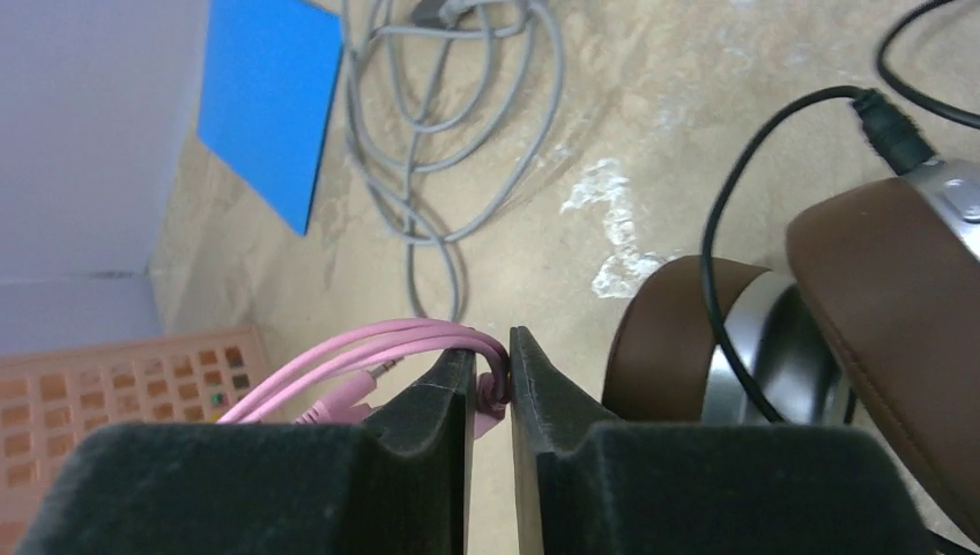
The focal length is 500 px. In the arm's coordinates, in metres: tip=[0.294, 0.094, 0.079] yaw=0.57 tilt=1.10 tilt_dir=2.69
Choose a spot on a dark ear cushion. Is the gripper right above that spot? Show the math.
Dark ear cushion: pixel (886, 271)
Spot straight below the gripper: (493, 337)
Error right in the picture ≈ 0.094 m
Error up in the picture ≈ 0.019 m
Picture right, in the arm's axes = (cos(yaw), sin(yaw)) = (cos(0.57), sin(0.57)) = (0.842, 0.540)
Picture up, in the arm's axes = (-sin(yaw), cos(yaw)) = (-0.540, 0.842)
Move = error right × picture right + error up × picture up = 0.094 × (0.842, 0.540) + 0.019 × (-0.540, 0.842) = (0.069, 0.067) m
Target = tip + move = (0.294, 0.094) + (0.069, 0.067) = (0.363, 0.161) m
Length of the move = √(0.069² + 0.067²) = 0.096 m
Lined up (within 0.02 m)? 0.096 ≥ 0.02, so no
